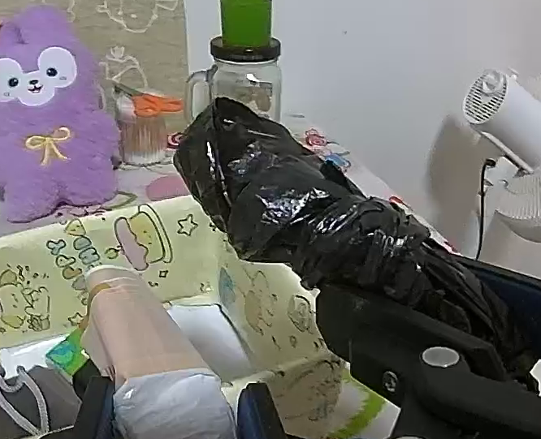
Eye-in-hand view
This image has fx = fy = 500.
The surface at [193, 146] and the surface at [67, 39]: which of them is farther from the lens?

surface at [67, 39]

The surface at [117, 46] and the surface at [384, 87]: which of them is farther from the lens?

surface at [384, 87]

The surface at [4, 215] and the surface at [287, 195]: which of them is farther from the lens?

surface at [4, 215]

